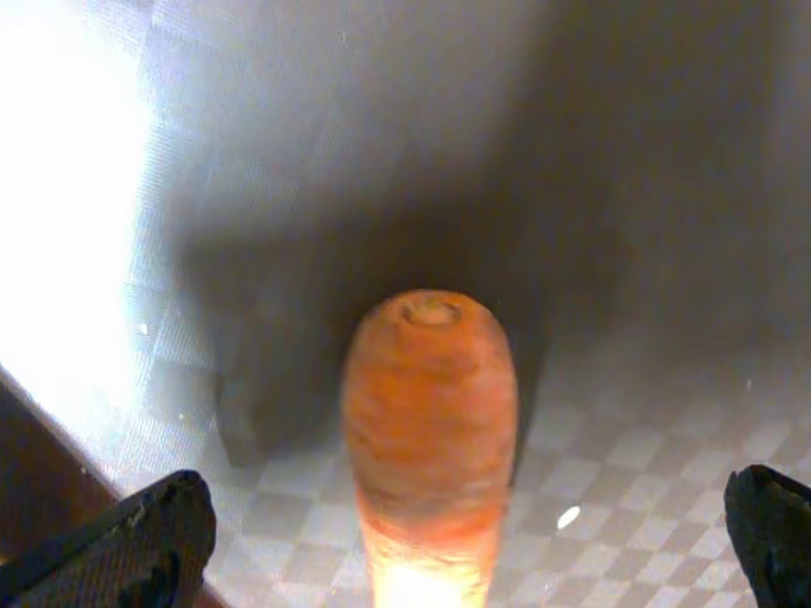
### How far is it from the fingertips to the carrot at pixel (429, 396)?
Around 0.8 in.

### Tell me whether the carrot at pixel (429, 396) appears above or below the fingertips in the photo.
Above.

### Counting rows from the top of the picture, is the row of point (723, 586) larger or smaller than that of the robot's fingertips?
Larger.

